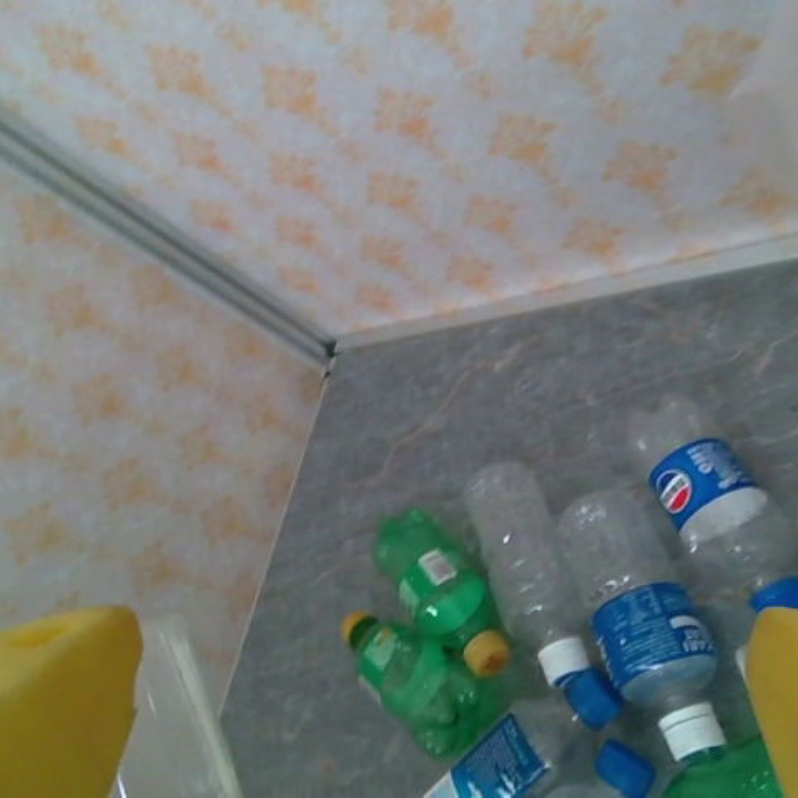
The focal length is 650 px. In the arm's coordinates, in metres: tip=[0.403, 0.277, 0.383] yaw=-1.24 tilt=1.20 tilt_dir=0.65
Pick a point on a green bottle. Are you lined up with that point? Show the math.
Green bottle: at (446, 597)
Spot straight below the gripper: right of the picture
Offset right in the picture ≈ -0.241 m
Offset up in the picture ≈ 0.136 m
Picture right, in the arm's axes = (cos(yaw), sin(yaw)) = (cos(-1.24), sin(-1.24)) = (0.325, -0.946)
Picture up, in the arm's axes = (-sin(yaw), cos(yaw)) = (0.946, 0.325)
Move = offset right × picture right + offset up × picture up = -0.241 × (0.325, -0.946) + 0.136 × (0.946, 0.325) = (0.050, 0.272) m
New position = tip + move = (0.403, 0.277) + (0.050, 0.272) = (0.453, 0.549) m
Distance to move = √(0.050² + 0.272²) = 0.277 m
Lined up (within 0.02 m)? 0.277 ≥ 0.02, so no
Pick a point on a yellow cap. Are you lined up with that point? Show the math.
Yellow cap: at (487, 652)
Spot straight below the gripper: right of the picture
Offset right in the picture ≈ -0.214 m
Offset up in the picture ≈ 0.095 m
Picture right, in the arm's axes = (cos(yaw), sin(yaw)) = (cos(-1.24), sin(-1.24)) = (0.325, -0.946)
Picture up, in the arm's axes = (-sin(yaw), cos(yaw)) = (0.946, 0.325)
Move = offset right × picture right + offset up × picture up = -0.214 × (0.325, -0.946) + 0.095 × (0.946, 0.325) = (0.020, 0.233) m
New position = tip + move = (0.403, 0.277) + (0.020, 0.233) = (0.423, 0.510) m
Distance to move = √(0.020² + 0.233²) = 0.234 m
Lined up (within 0.02 m)? 0.234 ≥ 0.02, so no
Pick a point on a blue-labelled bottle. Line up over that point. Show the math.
Blue-labelled bottle: at (654, 639)
Spot straight below the gripper: right of the picture
Offset right in the picture ≈ -0.085 m
Offset up in the picture ≈ 0.078 m
Picture right, in the arm's axes = (cos(yaw), sin(yaw)) = (cos(-1.24), sin(-1.24)) = (0.325, -0.946)
Picture up, in the arm's axes = (-sin(yaw), cos(yaw)) = (0.946, 0.325)
Move = offset right × picture right + offset up × picture up = -0.085 × (0.325, -0.946) + 0.078 × (0.946, 0.325) = (0.046, 0.106) m
New position = tip + move = (0.403, 0.277) + (0.046, 0.106) = (0.449, 0.383) m
Distance to move = √(0.046² + 0.106²) = 0.116 m
Lined up to begin with (within 0.02 m)? 0.116 ≥ 0.02, so no
